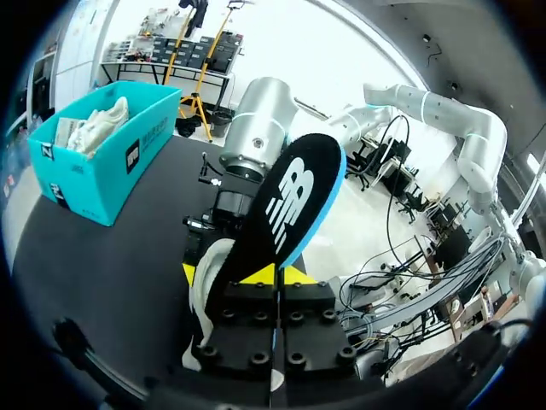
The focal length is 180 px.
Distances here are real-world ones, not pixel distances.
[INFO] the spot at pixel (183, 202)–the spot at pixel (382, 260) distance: 2.2 m
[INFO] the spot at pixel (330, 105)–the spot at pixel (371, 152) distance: 1.2 m
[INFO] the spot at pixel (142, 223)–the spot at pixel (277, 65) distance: 2.9 m
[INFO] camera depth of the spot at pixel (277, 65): 2.2 m
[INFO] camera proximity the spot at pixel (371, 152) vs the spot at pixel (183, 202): the spot at pixel (183, 202)
